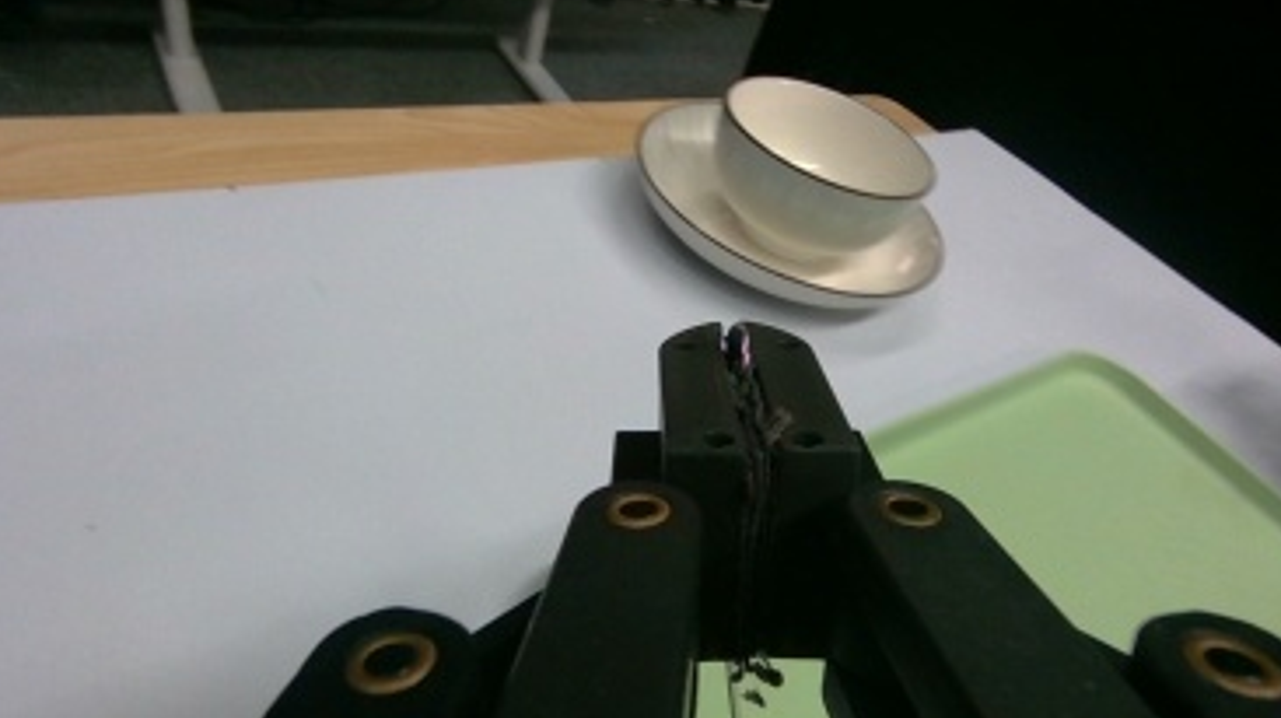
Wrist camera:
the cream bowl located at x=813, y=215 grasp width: 9.8 cm
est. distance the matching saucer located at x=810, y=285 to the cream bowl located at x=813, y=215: 3.4 cm
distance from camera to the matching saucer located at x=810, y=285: 35.9 cm
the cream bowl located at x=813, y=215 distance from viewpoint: 36.3 cm
